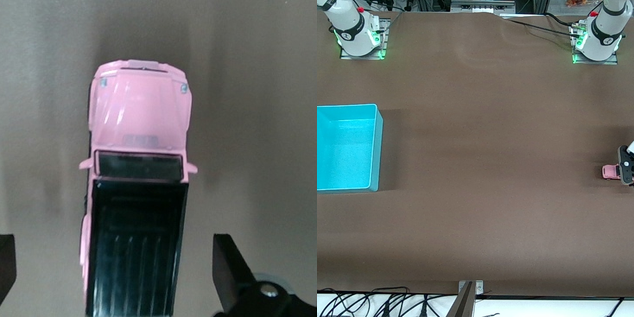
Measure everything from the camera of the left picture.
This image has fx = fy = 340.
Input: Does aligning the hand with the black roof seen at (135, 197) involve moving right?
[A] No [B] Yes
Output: B
